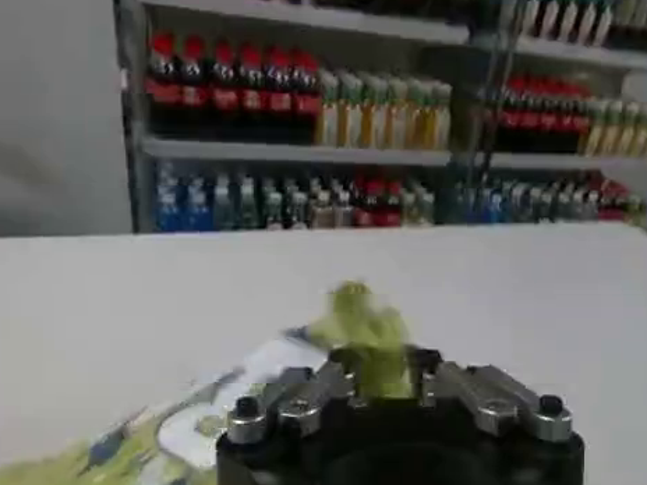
Tell me the distance from the viewpoint to the surface at [435, 105]. (Unit: feet) Number only.
5
how far away is the surface at [533, 41] from the camera in this shot
(Unit: feet) Number only.
4
Which one's further back, the surface at [297, 212] or the surface at [115, 222]?
surface at [115, 222]
Which is at a greater distance from the camera, the surface at [325, 120] or the surface at [445, 293]?
surface at [325, 120]
Work out how far the surface at [184, 149] is from the camera's viewpoint. (Unit: feet) Number only.
4
Estimate the real-world distance between the surface at [115, 222] and the surface at [297, 212]. (Unit: feet) Number only.
3
Between the surface at [184, 149] and the surface at [533, 41], what's the distance? (Unit: feet) Number only.
4
I'm wondering how far the surface at [325, 120] is from the surface at [445, 293]. (Unit: feet) Number only.
3
